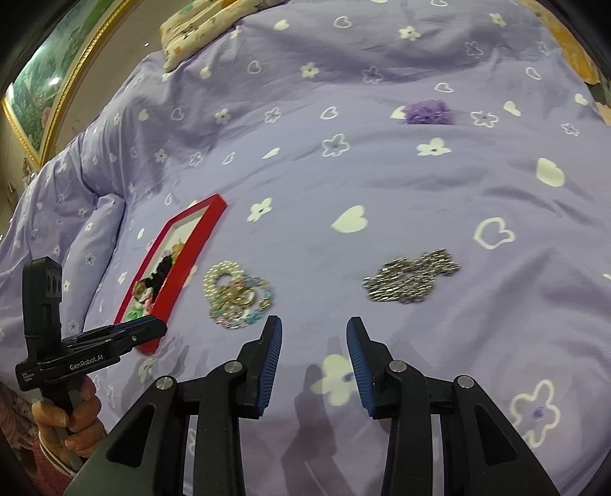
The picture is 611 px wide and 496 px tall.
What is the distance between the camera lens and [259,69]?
16.61 inches

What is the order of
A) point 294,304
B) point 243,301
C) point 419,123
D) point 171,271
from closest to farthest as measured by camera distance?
point 294,304 → point 243,301 → point 419,123 → point 171,271

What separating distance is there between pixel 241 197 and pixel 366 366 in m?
0.362

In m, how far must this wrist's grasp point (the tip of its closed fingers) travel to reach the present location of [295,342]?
0.053

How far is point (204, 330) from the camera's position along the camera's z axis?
9.06 inches

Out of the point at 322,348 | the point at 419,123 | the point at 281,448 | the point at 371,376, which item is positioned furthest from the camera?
the point at 419,123

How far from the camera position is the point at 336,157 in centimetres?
30.9

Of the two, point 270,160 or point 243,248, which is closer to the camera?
point 243,248

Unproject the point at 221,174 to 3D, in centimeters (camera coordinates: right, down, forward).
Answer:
(-19.6, -19.3, 46.9)

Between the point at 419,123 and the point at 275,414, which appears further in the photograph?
the point at 419,123

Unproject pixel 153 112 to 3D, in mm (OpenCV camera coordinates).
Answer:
(-451, -430, 461)

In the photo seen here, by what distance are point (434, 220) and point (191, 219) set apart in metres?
0.458

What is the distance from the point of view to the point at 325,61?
0.376 meters

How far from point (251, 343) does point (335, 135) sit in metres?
0.325

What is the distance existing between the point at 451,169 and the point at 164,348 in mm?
392

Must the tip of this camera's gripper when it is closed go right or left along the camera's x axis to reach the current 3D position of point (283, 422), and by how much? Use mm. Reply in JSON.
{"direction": "left", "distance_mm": 18}

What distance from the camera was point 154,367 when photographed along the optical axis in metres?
0.212

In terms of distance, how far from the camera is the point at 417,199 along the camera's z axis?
0.207 metres

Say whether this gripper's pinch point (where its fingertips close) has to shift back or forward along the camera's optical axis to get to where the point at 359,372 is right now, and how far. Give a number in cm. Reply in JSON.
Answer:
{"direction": "back", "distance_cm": 3.9}

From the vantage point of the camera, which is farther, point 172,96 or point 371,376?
point 172,96

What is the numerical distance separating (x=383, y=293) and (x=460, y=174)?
15.3 cm

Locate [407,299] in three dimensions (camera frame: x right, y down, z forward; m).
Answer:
(0.069, 0.027, 0.157)

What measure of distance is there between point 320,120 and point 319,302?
0.372 m

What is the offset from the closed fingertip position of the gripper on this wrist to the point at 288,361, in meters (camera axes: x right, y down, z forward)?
(-0.018, 0.037, 0.035)

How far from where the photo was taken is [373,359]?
87 millimetres

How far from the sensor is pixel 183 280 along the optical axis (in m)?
0.311

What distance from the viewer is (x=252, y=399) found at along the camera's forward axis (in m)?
0.066
